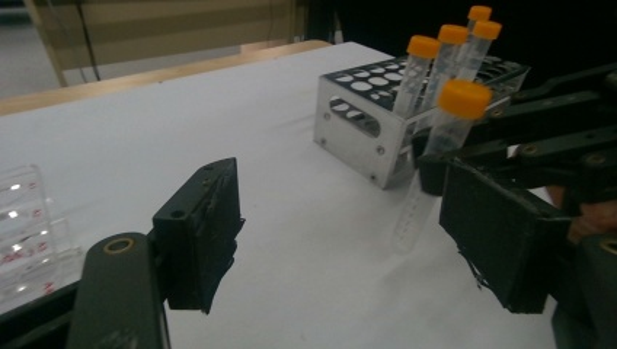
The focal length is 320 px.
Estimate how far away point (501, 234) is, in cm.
7.4
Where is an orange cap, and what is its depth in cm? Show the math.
Pixel: (466, 96)
Endpoints: (442, 91), (487, 106)
Size in the image = sqrt((487 - 442)**2 + (106 - 91)**2) = 47 px
Real size ~ 2.0 cm
Depth = focal length * real size / size in the image = 320 * 2.0 / 47 = 13.6 cm
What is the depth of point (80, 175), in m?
0.278
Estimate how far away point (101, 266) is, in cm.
6.1
